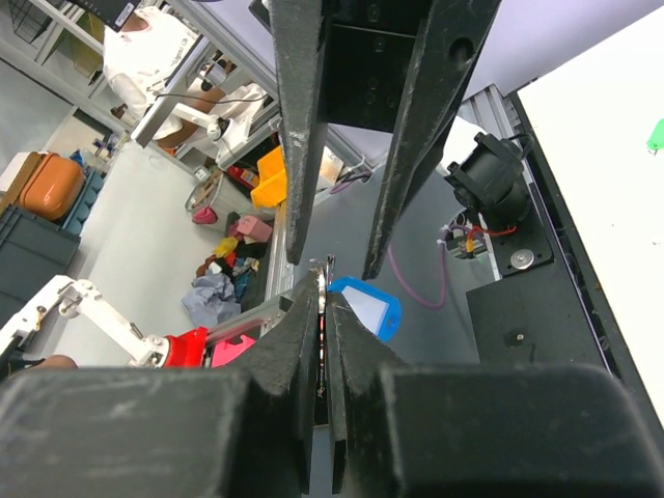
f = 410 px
I'm trying to tell which is farther from the camera, the spot at pixel (x=546, y=177) or the spot at pixel (x=580, y=48). -> spot at pixel (x=580, y=48)
Is the spot at pixel (x=250, y=33) further away from the camera than the spot at pixel (x=219, y=163)? True or false? -> False
The spot at pixel (x=356, y=251) is how far from the camera (inches)? Number only. -> 30.7
How much distance separates the camera from the spot at pixel (x=269, y=355) (inches)? Number only. -> 3.4
What's the camera depth reading for the spot at pixel (x=50, y=182) (inches)? Number only. -> 80.9
Q: distance between the spot at pixel (x=250, y=33) and the spot at pixel (x=356, y=251) (inches)? Number only. -> 16.3
